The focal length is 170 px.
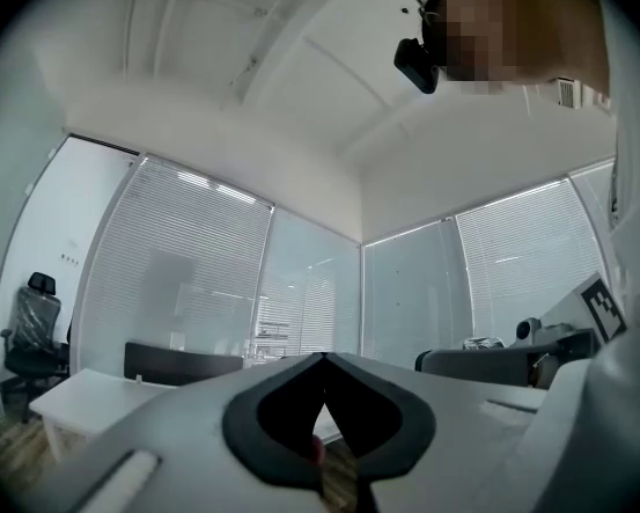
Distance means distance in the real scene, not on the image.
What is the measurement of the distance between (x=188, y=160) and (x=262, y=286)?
1103mm

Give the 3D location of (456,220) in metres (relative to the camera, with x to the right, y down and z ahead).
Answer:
(1.121, -0.315, 1.214)

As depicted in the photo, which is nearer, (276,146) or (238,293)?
(238,293)

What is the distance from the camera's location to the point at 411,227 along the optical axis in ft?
5.04

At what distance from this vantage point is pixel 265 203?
138.1 cm

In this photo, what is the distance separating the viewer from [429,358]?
107mm

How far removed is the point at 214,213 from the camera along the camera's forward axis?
3.662 ft

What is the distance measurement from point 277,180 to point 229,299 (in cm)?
108.2

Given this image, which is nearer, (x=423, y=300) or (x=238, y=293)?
(x=238, y=293)

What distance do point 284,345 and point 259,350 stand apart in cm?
18.4

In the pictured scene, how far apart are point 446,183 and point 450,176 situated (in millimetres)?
85

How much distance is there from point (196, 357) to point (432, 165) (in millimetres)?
2487

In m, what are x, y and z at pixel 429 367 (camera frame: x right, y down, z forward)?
(0.083, 0.083, 0.103)

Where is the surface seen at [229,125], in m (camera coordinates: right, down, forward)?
(-0.819, -1.207, 1.307)

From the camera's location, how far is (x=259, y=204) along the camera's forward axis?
1.35m

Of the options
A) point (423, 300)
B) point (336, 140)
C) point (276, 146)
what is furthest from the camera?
point (336, 140)

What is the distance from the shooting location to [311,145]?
1900 millimetres

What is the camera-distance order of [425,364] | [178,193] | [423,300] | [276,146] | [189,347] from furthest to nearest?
[276,146]
[423,300]
[178,193]
[189,347]
[425,364]

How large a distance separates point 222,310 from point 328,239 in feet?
3.64

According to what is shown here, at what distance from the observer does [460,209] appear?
120.0cm

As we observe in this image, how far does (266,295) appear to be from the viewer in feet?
3.92

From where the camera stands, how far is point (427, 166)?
60.35 inches
